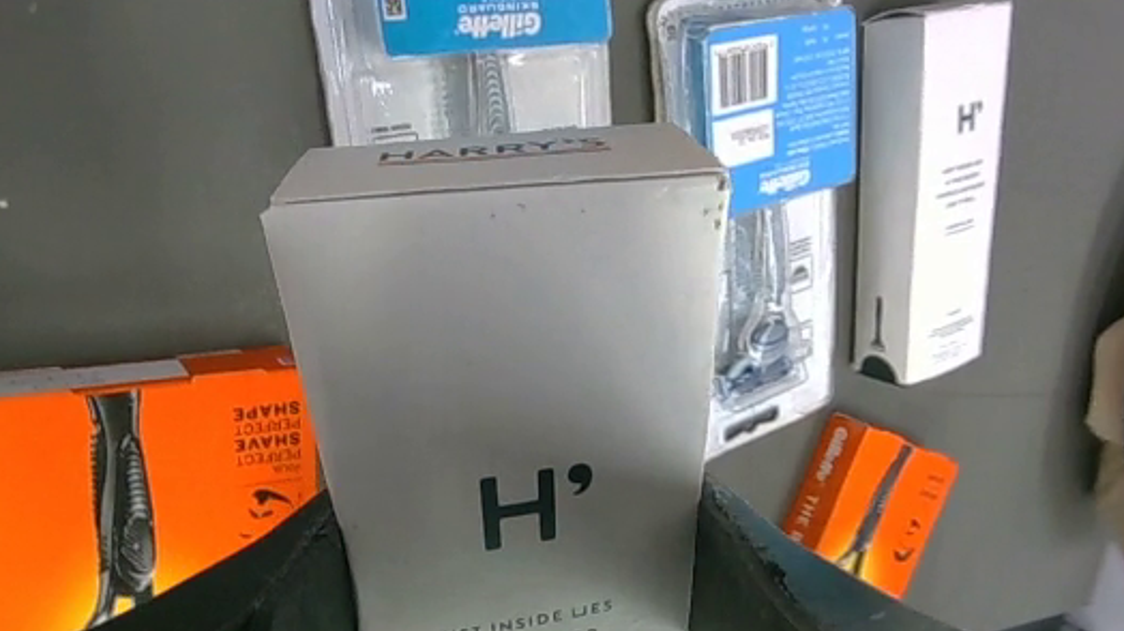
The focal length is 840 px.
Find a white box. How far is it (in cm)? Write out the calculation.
Pixel: (934, 59)
Edges: (924, 379), (939, 6)
Size in pixels = √((939 − 924)² + (379 − 6)²) = 373 px
Physical size ≈ 16.6 cm
Depth = focal length × physical size / size in pixels = 840 × 16.6 / 373 = 37.4 cm
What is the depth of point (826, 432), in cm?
43.0
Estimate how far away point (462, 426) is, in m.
0.11
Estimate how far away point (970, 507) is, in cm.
54.0
